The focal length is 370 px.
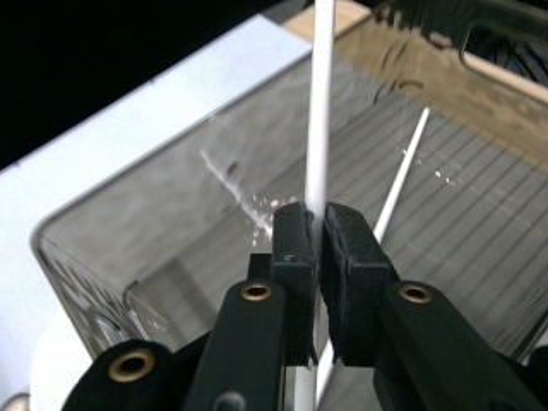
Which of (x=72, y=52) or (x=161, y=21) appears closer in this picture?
(x=72, y=52)

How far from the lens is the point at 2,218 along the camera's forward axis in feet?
0.86

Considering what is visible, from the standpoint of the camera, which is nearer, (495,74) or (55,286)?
(55,286)

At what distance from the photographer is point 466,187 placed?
0.23m

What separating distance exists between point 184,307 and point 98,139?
0.16 m

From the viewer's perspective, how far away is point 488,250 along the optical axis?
0.668ft

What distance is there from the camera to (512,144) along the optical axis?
0.24m

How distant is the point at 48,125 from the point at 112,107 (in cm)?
6.1

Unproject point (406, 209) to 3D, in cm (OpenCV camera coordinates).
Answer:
(8.0, 0.3, 22.3)

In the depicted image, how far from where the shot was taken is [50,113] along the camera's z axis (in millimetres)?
319

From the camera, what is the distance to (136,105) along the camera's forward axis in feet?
1.01

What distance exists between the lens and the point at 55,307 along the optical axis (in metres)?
0.22

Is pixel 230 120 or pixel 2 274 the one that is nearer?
pixel 230 120

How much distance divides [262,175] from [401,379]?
0.18 meters

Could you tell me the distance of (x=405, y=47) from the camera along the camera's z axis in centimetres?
25.7

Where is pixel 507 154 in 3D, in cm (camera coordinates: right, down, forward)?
(14.9, -3.2, 23.5)

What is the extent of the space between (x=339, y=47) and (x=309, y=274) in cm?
18.0
